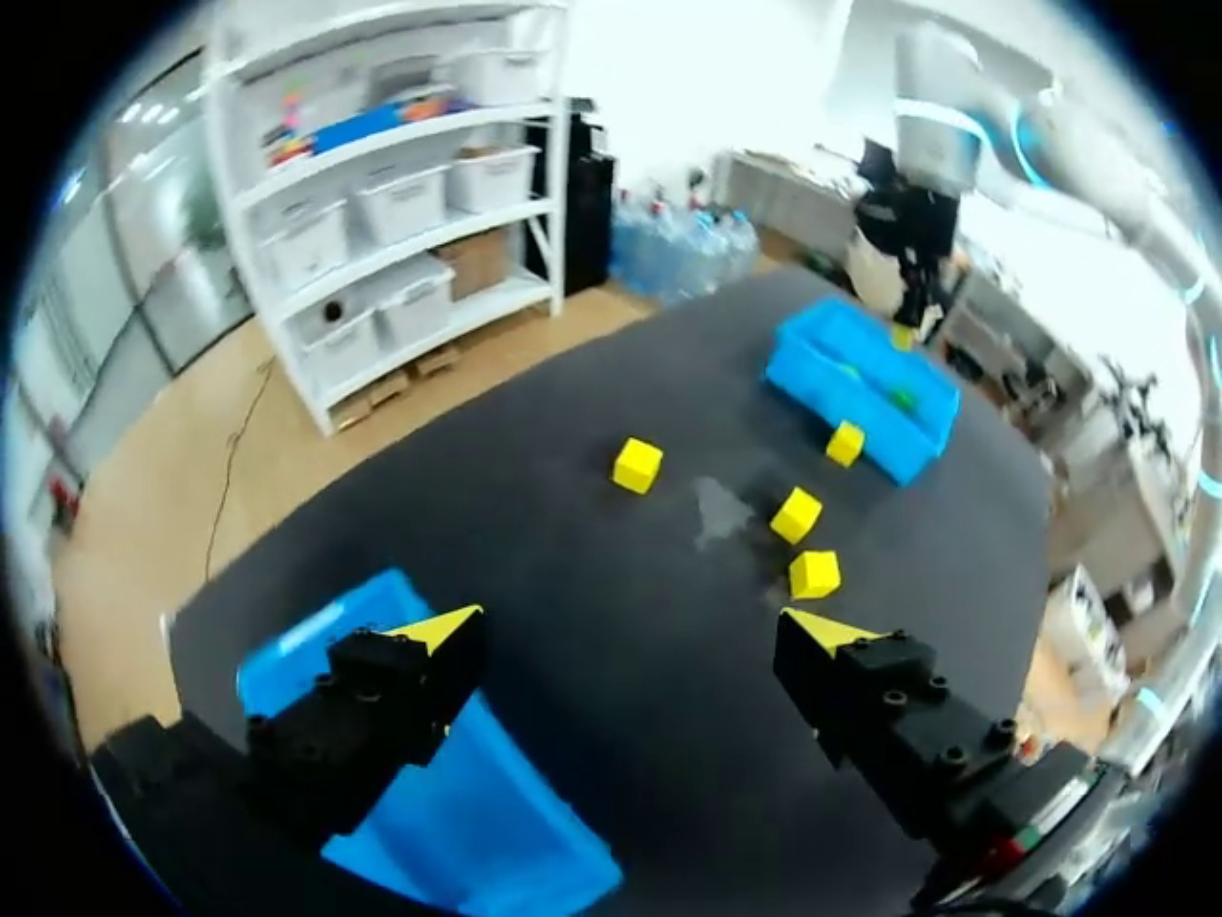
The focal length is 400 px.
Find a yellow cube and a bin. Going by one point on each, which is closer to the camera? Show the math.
Yellow cube: pixel (638, 463), depth: about 33.6 cm
Bin: pixel (842, 344), depth: about 50.4 cm
Depths: 33.6 < 50.4
Closer to the camera: yellow cube
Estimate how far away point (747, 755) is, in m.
0.23
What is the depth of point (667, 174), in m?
1.95
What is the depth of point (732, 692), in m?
0.26
